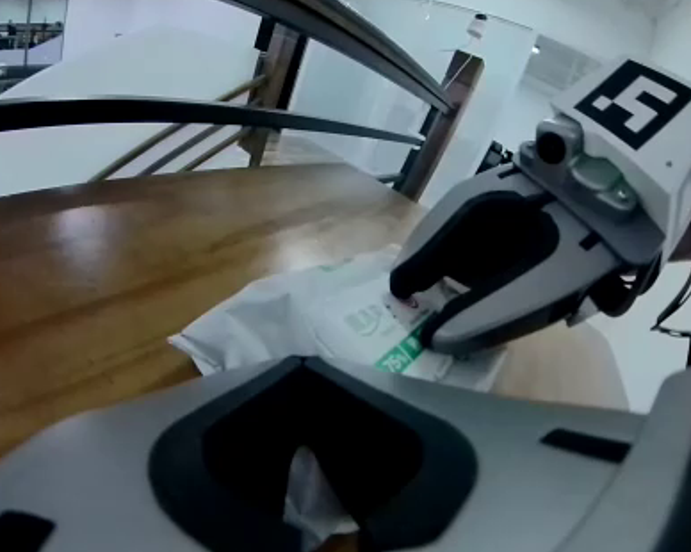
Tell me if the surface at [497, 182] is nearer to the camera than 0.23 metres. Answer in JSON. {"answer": true}
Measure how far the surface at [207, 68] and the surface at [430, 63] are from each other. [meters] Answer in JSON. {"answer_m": 2.65}
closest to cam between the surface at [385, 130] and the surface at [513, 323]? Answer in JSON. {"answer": "surface at [513, 323]"}
